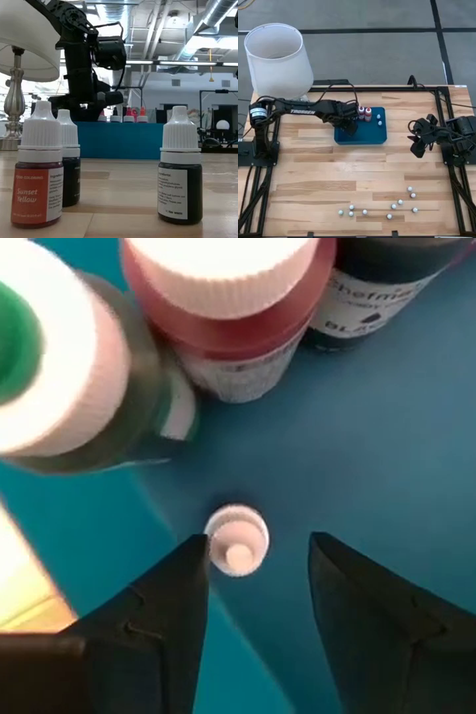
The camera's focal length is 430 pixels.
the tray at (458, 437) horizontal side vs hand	right
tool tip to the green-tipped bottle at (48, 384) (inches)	2.9
